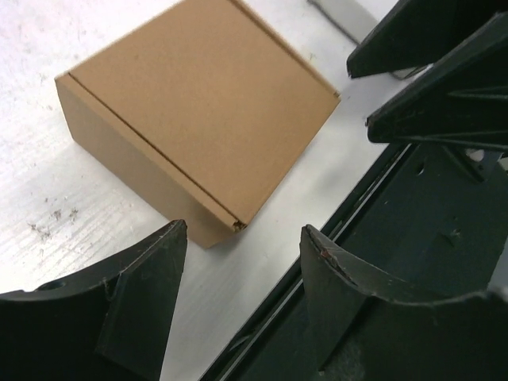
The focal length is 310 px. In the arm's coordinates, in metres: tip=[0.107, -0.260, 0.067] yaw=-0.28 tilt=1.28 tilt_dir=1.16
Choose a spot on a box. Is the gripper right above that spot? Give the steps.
Box: pixel (200, 107)
Going straight down, the gripper lands at: (241, 229)
Error right in the image ≈ -0.027 m
Error up in the image ≈ 0.055 m
Image right, in the arm's axes = (cos(yaw), sin(yaw)) = (cos(-0.28), sin(-0.28)) = (0.961, -0.276)
Image up, in the arm's axes = (-sin(yaw), cos(yaw)) = (0.276, 0.961)
Move = error right * image right + error up * image up = -0.027 * (0.961, -0.276) + 0.055 * (0.276, 0.961) = (-0.011, 0.060) m
Target = tip + move = (0.107, -0.260) + (-0.011, 0.060) = (0.096, -0.200) m
Length of the move = sqrt((-0.011)^2 + 0.060^2) = 0.061 m
Lined up (within 0.02 m)? 0.061 >= 0.02, so no
